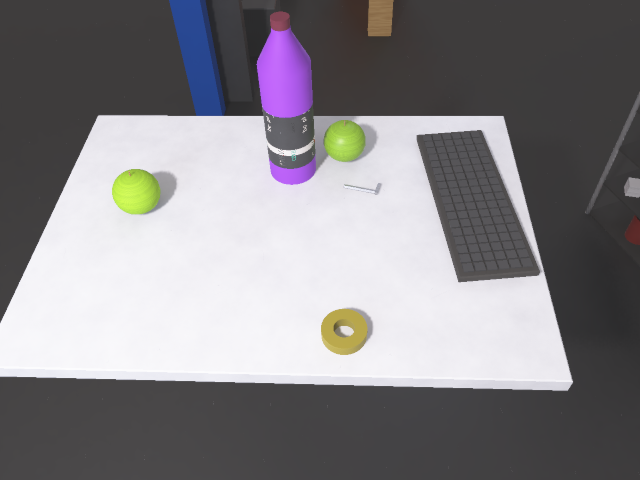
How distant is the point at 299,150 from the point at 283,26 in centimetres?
22.4

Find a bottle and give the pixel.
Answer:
(287,104)

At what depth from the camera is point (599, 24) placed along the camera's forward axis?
285.6 cm

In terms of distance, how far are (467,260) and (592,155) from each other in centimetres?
157.1

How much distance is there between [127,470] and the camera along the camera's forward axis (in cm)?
151.1

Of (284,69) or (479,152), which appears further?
(479,152)

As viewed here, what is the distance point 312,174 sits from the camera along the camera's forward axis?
110.2cm

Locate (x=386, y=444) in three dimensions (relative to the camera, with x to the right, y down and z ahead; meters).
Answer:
(0.175, 0.538, 1.534)

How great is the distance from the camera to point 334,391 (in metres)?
1.637

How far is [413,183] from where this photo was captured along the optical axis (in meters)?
1.085

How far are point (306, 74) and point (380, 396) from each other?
99.9 cm

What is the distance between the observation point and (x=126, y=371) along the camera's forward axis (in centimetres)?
85.2

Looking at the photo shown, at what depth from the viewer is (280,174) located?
3.548 ft

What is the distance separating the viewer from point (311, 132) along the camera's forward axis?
103.1cm

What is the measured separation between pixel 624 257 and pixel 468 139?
108.2cm

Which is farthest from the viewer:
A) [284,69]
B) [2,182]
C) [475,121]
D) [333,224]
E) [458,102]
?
[458,102]

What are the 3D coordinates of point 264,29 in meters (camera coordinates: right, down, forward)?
(-0.253, -0.958, 2.655)

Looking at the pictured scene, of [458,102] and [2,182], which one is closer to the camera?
[2,182]
